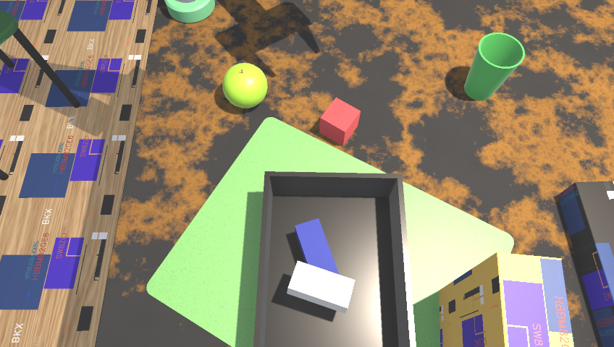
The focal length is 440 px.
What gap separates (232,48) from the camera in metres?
0.834

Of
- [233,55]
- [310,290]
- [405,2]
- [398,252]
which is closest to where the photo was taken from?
[310,290]

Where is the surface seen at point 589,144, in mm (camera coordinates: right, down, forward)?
(478, -48, 749)

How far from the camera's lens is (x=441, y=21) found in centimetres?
86.4

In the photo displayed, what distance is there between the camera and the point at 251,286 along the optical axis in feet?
2.122

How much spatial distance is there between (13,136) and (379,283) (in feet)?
5.549

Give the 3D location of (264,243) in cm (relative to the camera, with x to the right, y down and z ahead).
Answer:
(-5.7, 9.5, 59.7)

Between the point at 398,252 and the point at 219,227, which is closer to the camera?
the point at 398,252

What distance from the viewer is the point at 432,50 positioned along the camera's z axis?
0.833 m

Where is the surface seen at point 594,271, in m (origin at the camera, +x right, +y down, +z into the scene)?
(0.407, 0.139, 0.626)

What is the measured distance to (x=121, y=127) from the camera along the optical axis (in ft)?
5.751

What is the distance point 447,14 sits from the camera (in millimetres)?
871

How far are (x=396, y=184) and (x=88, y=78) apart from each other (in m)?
1.651

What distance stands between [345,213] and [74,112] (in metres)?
1.511

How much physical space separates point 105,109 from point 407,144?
1.449 m

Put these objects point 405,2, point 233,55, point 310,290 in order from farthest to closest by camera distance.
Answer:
point 405,2 > point 233,55 > point 310,290

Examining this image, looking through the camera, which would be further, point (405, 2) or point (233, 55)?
point (405, 2)

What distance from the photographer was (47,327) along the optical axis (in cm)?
143.5

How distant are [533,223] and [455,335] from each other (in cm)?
24.8

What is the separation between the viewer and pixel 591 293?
634 millimetres

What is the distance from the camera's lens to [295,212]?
69.3 cm

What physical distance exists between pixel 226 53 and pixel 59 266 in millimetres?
1126

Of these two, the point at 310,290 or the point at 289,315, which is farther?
the point at 289,315
